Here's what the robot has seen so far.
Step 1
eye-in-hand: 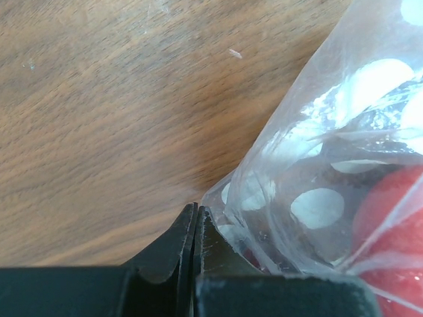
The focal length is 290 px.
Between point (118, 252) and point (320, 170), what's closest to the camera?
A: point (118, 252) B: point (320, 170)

B

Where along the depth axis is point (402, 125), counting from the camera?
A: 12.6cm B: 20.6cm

A

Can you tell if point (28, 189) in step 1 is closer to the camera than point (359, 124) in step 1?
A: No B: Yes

A

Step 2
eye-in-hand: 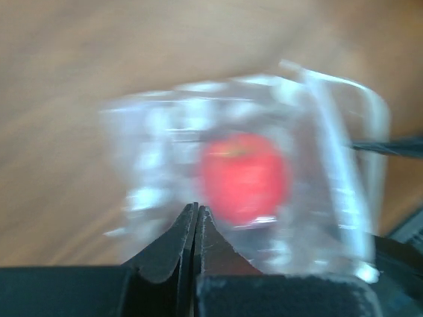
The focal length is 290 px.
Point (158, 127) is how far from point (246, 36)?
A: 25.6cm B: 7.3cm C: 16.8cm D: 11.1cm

D

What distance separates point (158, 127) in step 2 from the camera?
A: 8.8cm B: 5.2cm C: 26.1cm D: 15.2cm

C

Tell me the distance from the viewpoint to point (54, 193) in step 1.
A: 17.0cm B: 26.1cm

A

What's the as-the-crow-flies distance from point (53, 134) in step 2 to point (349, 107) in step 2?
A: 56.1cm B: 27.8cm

B

